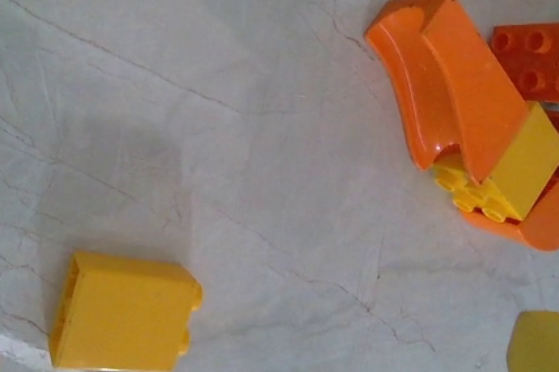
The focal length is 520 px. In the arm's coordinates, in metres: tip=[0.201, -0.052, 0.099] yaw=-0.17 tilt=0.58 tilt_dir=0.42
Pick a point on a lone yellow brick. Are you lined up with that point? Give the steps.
Lone yellow brick: at (123, 312)
Going straight down, the gripper lands at: (123, 222)
Gap right in the image: about -0.005 m
Gap up in the image: about -0.023 m
Image right, in the arm's axes = (cos(yaw), sin(yaw)) = (cos(-0.17), sin(-0.17)) = (0.986, -0.169)
Image up, in the arm's axes = (-sin(yaw), cos(yaw)) = (0.169, 0.986)
Move = gap right * image right + gap up * image up = -0.005 * (0.986, -0.169) + (-0.023) * (0.169, 0.986) = (-0.009, -0.022) m
Goal = tip + move = (0.201, -0.052) + (-0.009, -0.022) = (0.192, -0.074) m
Distance to move = sqrt((-0.009)^2 + (-0.022)^2) = 0.024 m
Lined up (within 0.02 m)? 0.024 >= 0.02, so no
